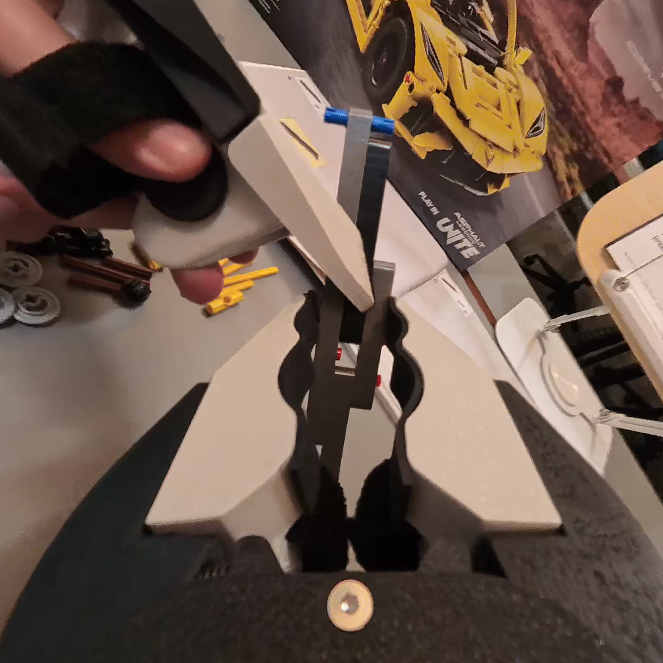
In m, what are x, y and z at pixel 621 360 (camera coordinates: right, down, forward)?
(1.856, 0.191, 2.264)

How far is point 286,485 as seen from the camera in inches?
2.76

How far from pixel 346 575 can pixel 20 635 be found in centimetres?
4.4

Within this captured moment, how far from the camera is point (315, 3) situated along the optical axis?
386mm

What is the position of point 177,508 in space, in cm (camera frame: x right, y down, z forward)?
(-2.6, 3.1, 6.7)

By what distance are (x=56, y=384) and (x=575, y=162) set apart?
0.418 metres

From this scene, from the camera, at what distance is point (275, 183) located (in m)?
0.107

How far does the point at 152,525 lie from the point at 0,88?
100 mm

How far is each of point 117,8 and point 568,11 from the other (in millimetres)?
354

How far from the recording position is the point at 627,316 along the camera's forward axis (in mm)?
320

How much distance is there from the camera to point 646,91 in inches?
11.35

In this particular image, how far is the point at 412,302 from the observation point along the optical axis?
0.352 metres

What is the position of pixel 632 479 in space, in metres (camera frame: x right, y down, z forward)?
(0.416, 0.205, 0.483)

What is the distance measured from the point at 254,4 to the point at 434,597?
1.759ft

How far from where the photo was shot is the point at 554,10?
0.971ft

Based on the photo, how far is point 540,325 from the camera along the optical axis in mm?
507

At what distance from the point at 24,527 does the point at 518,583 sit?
182 mm

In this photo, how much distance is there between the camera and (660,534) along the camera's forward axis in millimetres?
465
